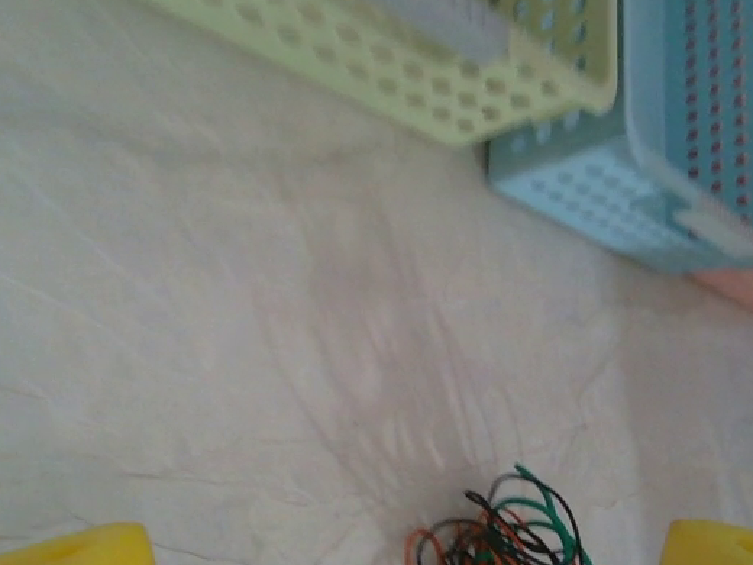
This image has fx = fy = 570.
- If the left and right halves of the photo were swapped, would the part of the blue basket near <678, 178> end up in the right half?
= no
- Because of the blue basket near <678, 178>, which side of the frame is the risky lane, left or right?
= right
